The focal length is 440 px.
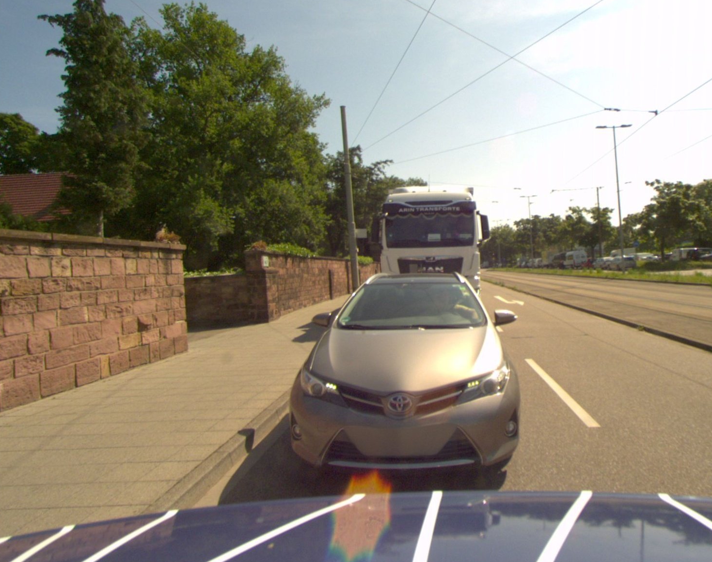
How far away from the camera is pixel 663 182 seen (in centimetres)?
4018

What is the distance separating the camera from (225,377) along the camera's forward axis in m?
7.12

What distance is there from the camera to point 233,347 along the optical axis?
1006 centimetres

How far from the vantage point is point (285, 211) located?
30.6 meters

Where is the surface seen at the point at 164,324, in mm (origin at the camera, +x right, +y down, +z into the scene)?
(-3108, 726, 8270)

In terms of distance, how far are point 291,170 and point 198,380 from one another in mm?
27414

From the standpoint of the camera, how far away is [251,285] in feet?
43.5

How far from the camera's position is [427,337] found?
4.03 meters

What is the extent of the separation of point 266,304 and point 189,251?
3591 cm

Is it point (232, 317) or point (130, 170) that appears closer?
point (232, 317)

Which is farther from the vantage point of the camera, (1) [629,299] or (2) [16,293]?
(1) [629,299]

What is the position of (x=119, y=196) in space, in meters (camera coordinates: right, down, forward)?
(-7.19, -2.69, 15.59)

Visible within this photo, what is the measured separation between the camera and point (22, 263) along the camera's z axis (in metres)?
5.83

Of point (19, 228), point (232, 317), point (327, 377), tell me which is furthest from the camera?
point (19, 228)

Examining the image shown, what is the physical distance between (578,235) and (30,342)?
64233 millimetres

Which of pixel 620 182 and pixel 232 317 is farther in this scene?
pixel 620 182

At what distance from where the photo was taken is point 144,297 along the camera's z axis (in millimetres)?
7794

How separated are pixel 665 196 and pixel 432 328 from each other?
153 feet

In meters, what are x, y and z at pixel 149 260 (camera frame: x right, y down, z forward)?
(-3.24, -0.35, 7.98)

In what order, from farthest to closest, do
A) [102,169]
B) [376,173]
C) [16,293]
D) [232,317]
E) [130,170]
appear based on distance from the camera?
[376,173] > [130,170] > [102,169] > [232,317] > [16,293]

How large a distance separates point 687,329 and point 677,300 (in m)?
6.22

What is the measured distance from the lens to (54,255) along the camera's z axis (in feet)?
20.6

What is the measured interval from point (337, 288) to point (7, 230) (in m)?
14.3
